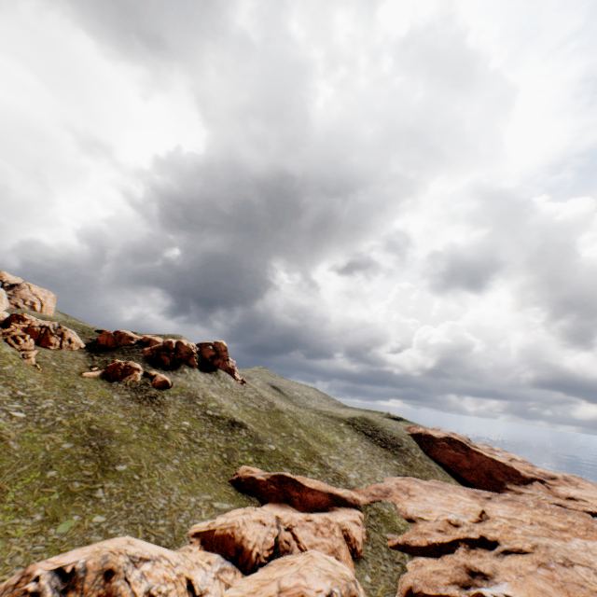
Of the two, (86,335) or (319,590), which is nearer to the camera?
(319,590)

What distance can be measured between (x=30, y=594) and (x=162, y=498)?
17.0m

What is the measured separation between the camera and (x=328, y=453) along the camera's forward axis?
54250 millimetres

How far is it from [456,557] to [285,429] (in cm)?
3232

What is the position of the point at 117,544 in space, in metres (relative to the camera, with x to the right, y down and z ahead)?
(-12.14, 16.44, 19.97)

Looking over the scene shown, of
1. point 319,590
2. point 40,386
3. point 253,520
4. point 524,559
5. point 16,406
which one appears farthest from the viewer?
point 40,386

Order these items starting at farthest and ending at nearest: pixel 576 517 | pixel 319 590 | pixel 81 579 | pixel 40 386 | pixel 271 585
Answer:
pixel 576 517 > pixel 40 386 > pixel 271 585 > pixel 319 590 > pixel 81 579

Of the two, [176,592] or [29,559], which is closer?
[176,592]

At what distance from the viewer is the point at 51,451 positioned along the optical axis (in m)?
32.8

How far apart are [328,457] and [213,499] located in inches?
958

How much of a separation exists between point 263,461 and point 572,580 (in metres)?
36.7

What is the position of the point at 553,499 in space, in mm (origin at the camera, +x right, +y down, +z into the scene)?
(49946, 39354, 58438)

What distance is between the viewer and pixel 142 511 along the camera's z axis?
94.8ft

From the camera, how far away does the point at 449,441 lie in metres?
70.0

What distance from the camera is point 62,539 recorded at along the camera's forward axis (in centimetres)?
2402

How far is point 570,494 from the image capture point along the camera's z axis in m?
62.1

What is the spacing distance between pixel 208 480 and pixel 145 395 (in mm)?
21196

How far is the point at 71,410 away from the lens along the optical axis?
40.8m

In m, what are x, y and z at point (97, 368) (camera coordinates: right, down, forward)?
(-37.61, 13.18, 55.84)

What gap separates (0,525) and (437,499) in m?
52.8

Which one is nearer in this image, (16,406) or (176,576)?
(176,576)

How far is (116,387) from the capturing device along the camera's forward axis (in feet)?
169

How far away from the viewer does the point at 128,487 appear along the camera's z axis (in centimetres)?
3120
